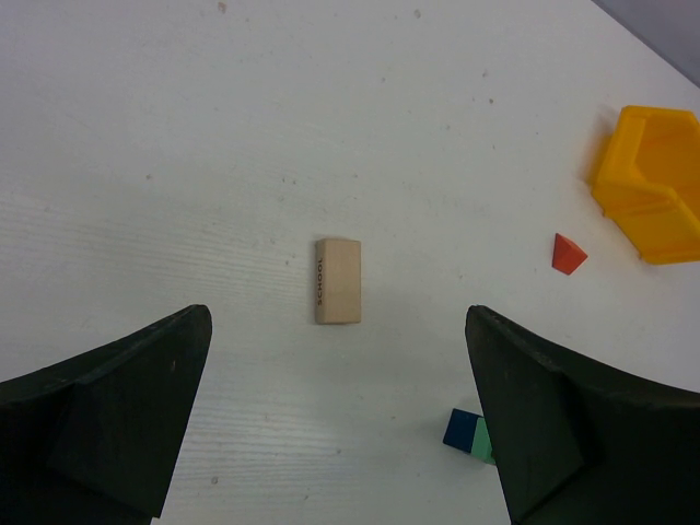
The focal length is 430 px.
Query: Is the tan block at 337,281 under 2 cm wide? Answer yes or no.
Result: no
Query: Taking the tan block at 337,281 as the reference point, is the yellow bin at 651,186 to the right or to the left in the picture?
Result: right
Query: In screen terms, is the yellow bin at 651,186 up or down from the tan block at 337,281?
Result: up
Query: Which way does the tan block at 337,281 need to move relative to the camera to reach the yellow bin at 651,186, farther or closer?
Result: farther
